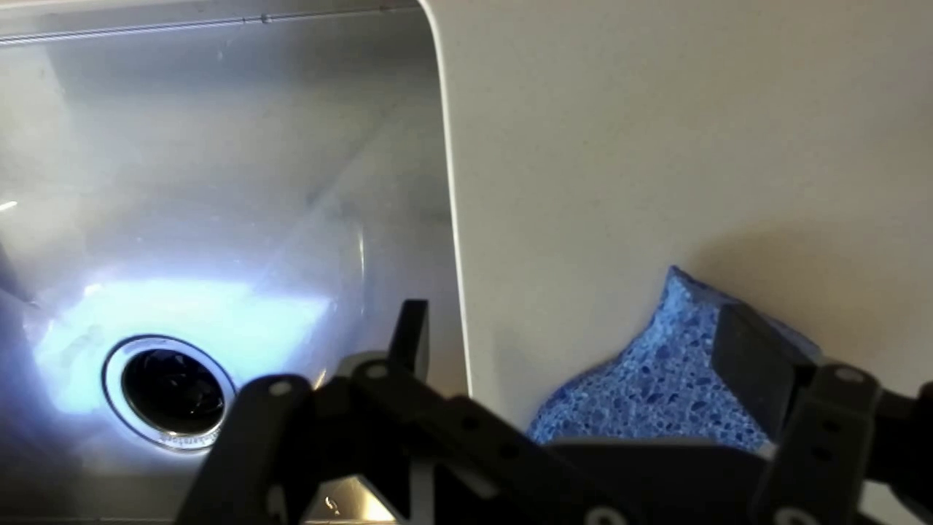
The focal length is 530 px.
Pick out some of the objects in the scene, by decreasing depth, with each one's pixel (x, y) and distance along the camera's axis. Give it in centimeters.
- stainless steel sink: [202, 200], 38.0 cm
- blue sponge: [664, 383], 20.3 cm

